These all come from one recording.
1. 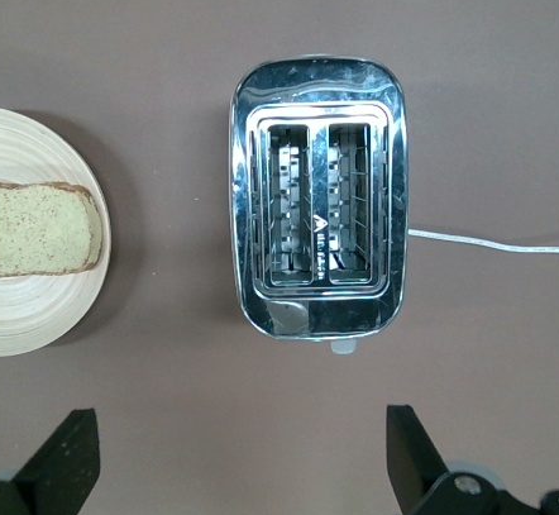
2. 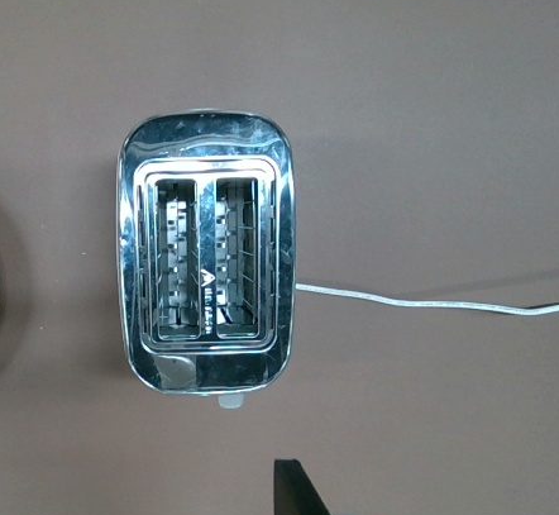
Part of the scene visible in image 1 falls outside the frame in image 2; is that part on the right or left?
Left.
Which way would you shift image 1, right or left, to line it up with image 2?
Left.
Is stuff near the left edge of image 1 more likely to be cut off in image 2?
Yes.
